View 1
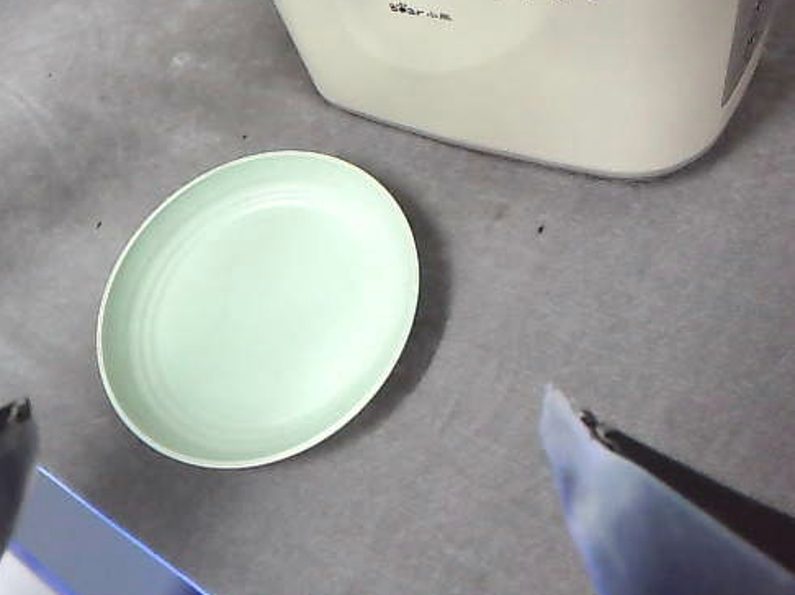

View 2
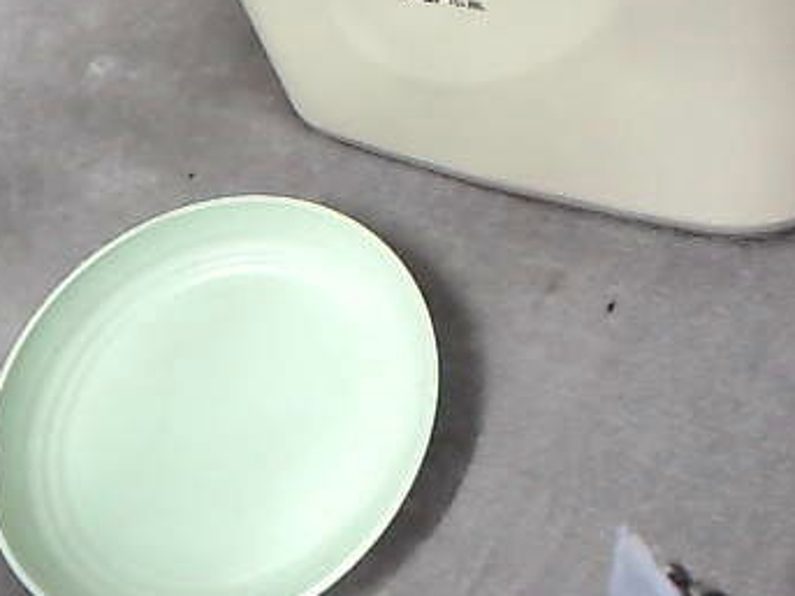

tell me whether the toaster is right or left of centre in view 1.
right
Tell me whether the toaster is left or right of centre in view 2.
right
